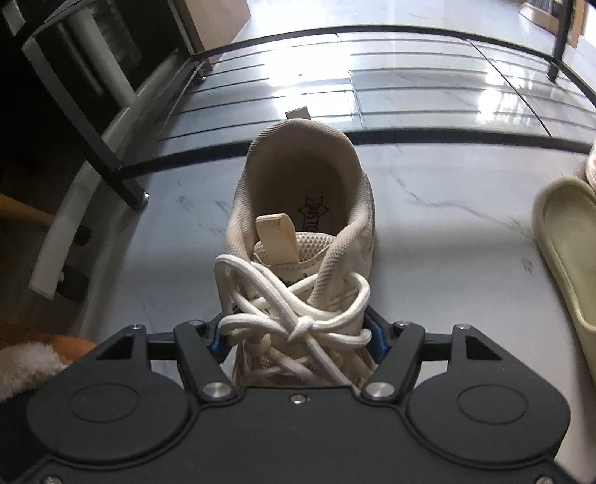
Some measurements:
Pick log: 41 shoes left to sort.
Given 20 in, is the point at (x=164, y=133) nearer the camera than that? yes
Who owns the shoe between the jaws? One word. Unknown
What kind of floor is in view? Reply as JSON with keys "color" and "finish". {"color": "light grey", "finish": "shiny, marble-look"}
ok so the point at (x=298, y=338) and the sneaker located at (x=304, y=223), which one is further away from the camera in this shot the sneaker located at (x=304, y=223)
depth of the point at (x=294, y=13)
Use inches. It's roughly 26.0 in from the lens.
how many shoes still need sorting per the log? There are 41 shoes left to sort.
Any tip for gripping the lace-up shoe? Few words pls Grip the sides gently, avoid snagging laces
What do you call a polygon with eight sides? An octagon
